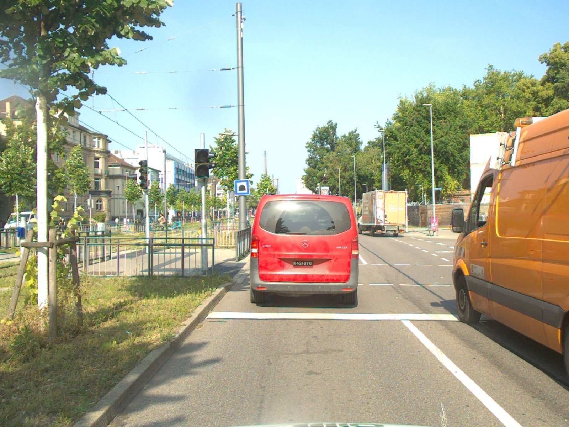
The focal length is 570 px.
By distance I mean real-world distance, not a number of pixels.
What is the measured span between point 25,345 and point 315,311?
460 centimetres

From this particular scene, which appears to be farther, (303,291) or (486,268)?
(303,291)

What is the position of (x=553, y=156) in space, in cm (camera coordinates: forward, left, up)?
(570, -272, 55)

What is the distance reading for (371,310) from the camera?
30.6 feet

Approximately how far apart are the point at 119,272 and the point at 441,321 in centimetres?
946

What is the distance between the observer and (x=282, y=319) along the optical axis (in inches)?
337

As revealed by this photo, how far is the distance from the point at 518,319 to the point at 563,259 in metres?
1.38

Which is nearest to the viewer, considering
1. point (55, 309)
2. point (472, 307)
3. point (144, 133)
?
point (55, 309)

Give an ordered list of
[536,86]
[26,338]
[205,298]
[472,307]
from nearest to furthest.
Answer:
[26,338] → [472,307] → [205,298] → [536,86]

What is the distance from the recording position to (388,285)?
12.8 m

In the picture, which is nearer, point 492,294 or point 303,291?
point 492,294

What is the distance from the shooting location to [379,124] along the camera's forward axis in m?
75.7

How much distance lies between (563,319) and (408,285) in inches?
299

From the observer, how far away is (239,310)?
30.6 ft

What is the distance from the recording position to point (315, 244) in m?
9.04

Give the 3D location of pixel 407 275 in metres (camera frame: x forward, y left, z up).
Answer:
(14.80, -3.18, -1.54)

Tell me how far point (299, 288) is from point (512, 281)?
3.43m

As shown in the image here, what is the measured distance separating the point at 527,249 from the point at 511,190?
90cm

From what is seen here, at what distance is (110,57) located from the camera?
633 cm

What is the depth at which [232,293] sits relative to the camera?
1130 cm

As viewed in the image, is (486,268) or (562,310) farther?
(486,268)

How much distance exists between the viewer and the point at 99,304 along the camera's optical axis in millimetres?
9343

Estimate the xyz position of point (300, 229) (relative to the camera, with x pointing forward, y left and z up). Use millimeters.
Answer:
(9109, -257, -246)
